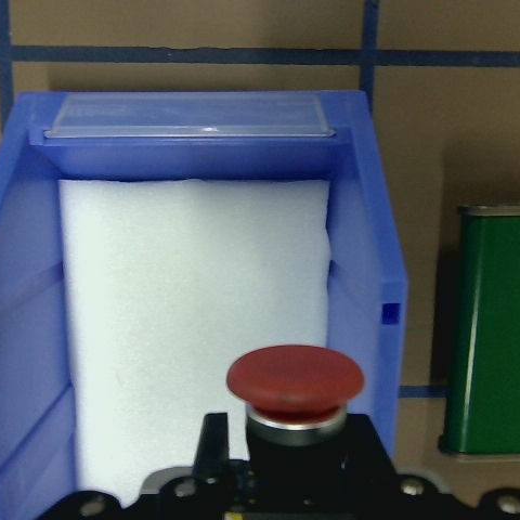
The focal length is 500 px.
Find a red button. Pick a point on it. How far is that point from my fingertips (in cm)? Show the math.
Where the fingertips would meet: at (293, 442), depth ~ 16.0 cm
Red button: at (293, 384), depth ~ 12.7 cm
Ahead = object depth - fingertip depth = 12.7 - 16.0 = -3.3 cm
Right of the fingertips ~ -0.3 cm
Down from the fingertips ~ -2.7 cm
Total distance = sqrt(ahead**2 + right**2 + down**2) = sqrt((-3.3)**2 + (-0.3)**2 + (-2.7)**2) = 4.3 cm
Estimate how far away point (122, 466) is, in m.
0.350
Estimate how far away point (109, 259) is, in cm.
32.1
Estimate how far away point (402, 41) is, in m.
0.334
